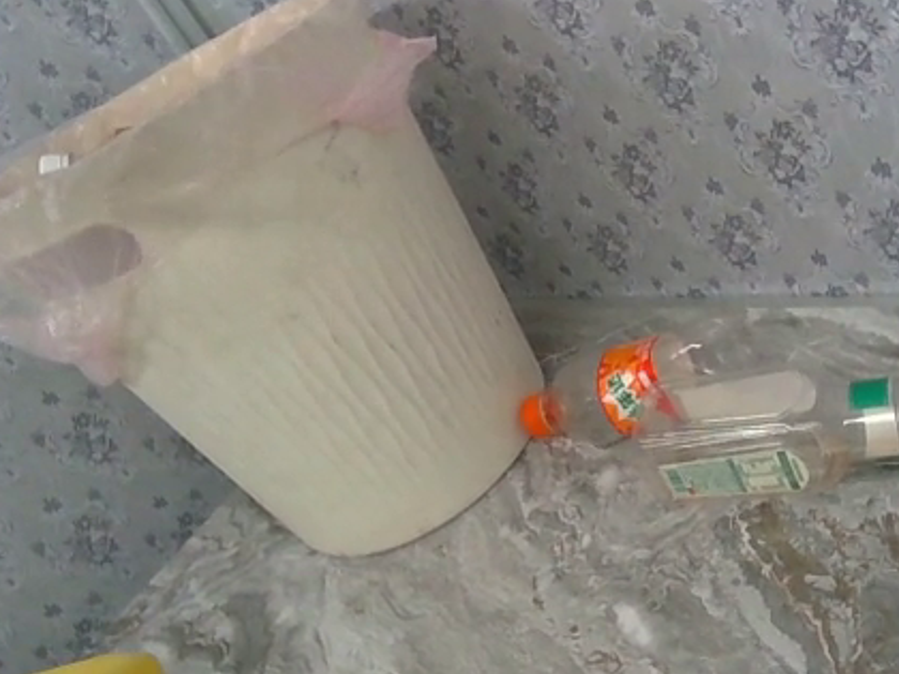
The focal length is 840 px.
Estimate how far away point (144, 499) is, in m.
0.721
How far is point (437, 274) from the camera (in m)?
0.503
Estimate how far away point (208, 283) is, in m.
0.424
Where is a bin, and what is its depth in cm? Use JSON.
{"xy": [296, 347], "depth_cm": 45.8}
